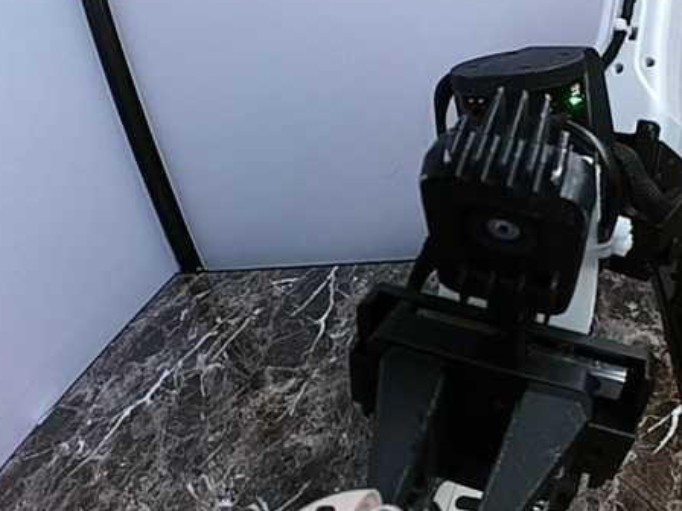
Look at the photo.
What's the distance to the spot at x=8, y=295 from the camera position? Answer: The camera is 587 millimeters from the spot at x=8, y=295.
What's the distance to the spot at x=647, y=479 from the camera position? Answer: The camera is 317 millimeters from the spot at x=647, y=479.
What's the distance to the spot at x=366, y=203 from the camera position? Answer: The camera is 764 millimeters from the spot at x=366, y=203.
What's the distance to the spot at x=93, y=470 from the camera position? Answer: The camera is 480 millimeters from the spot at x=93, y=470.
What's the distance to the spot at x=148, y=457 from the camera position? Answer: The camera is 485 millimeters from the spot at x=148, y=457.
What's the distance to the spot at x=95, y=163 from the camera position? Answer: The camera is 742 millimeters from the spot at x=95, y=163.
